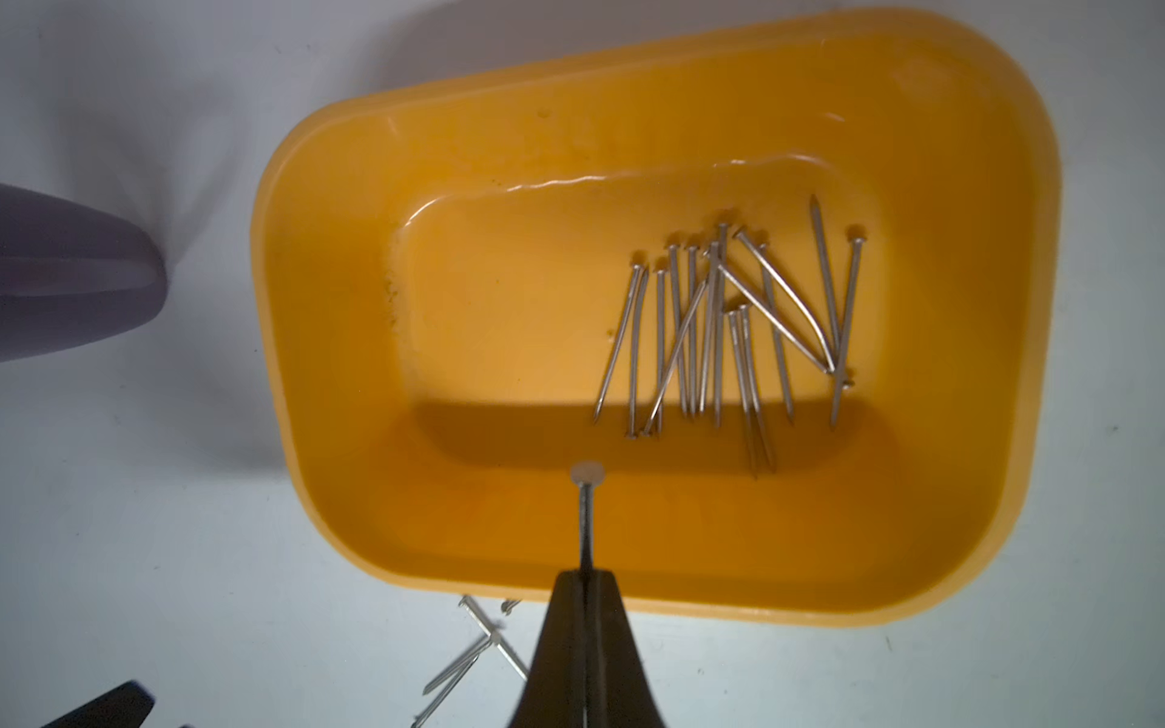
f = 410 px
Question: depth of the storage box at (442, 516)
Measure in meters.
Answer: 0.186

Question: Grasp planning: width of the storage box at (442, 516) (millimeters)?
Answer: 166

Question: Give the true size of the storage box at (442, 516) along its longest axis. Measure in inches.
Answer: 9.5

